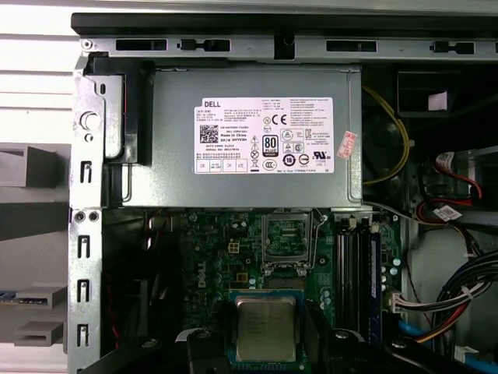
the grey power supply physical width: 3.0 inches
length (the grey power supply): 4.6 inches
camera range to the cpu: 6.0 inches
